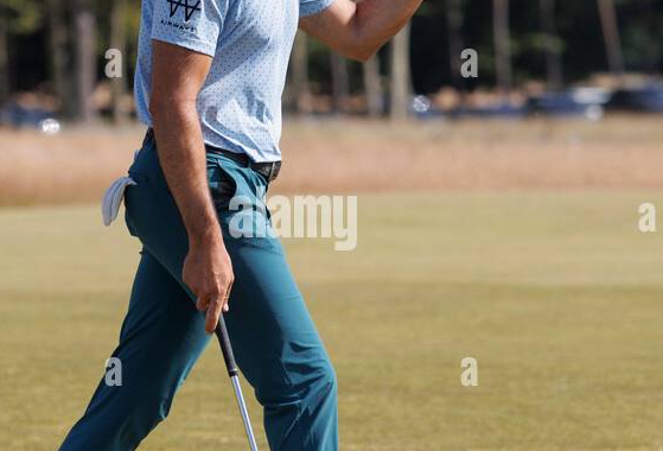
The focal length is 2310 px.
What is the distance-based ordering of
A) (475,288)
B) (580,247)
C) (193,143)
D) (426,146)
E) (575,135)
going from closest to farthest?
(193,143), (475,288), (580,247), (426,146), (575,135)

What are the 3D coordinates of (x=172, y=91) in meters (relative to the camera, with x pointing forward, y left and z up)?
(6.48, 0.45, 0.37)

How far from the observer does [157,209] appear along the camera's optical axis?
674 centimetres

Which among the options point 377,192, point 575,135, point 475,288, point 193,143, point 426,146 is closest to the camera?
point 193,143

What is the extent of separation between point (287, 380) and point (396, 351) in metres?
9.21

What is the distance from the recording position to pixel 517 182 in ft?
129

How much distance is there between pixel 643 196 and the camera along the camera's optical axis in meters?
33.7

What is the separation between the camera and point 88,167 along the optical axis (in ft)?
128

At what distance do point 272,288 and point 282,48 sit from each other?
71 cm

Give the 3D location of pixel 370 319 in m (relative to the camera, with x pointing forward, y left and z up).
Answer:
(18.07, -0.31, -0.74)

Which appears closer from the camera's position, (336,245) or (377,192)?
(336,245)

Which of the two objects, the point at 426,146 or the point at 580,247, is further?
the point at 426,146

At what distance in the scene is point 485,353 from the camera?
52.1 feet

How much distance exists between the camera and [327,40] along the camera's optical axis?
24.3 feet

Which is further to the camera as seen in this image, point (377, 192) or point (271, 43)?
point (377, 192)

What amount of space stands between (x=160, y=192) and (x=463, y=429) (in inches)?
231

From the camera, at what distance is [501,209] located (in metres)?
32.2

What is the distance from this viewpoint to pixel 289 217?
28.7 meters

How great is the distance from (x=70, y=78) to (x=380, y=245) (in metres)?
49.1

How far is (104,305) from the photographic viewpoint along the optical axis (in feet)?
62.3

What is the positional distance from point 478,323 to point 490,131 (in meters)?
47.7

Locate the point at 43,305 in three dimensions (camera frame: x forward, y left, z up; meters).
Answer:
(18.92, 2.36, -0.66)

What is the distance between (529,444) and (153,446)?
1.92m
